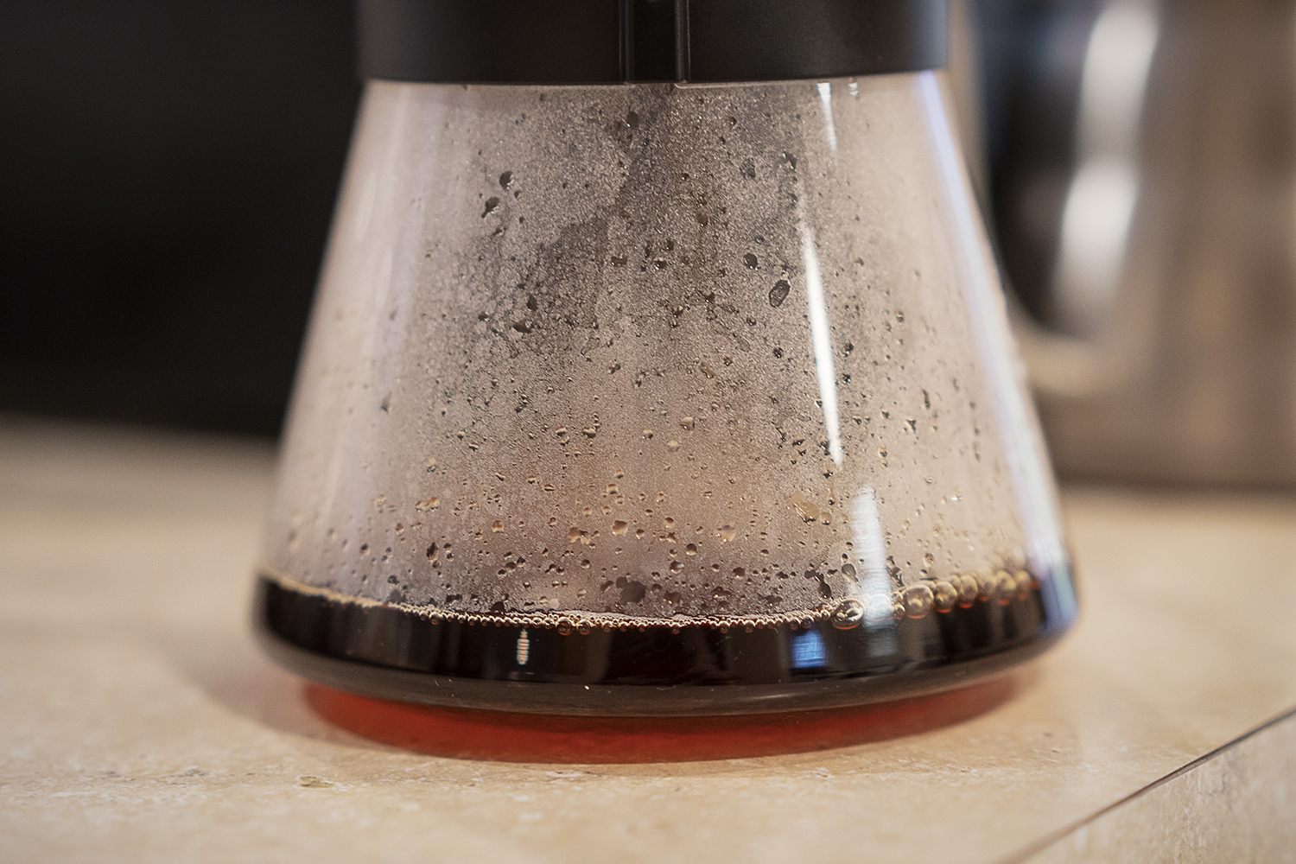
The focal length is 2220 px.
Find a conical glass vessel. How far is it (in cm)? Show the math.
Position in the image: (658, 409)
Edges: (295, 403), (1034, 416)
Apparent span = sqrt((1034 - 295)^2 + (416 - 403)^2) = 739 px
Real span ≈ 11.7 cm
Depth = focal length * real span / apparent span = 2220 * 11.7 / 739 = 35.1 cm
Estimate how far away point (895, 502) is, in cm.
35.3
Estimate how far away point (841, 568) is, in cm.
34.8
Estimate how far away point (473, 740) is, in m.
0.375
